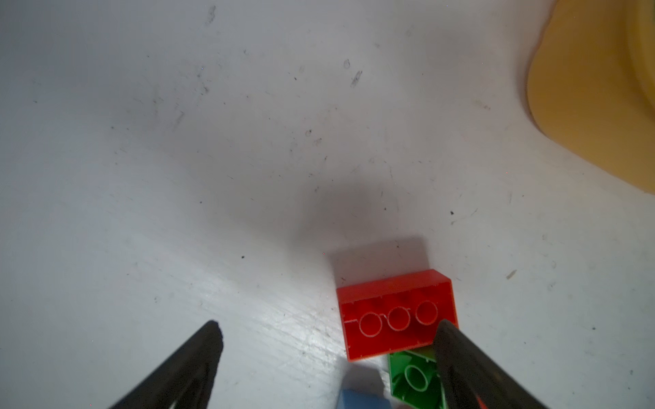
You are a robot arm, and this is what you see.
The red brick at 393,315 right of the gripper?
Yep
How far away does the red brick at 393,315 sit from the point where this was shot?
12.7 cm
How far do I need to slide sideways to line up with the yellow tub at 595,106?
Right: 13.3 cm
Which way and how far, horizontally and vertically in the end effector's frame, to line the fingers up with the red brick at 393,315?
Right: 3.8 cm, down: 2.3 cm
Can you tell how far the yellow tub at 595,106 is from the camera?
11.2 cm
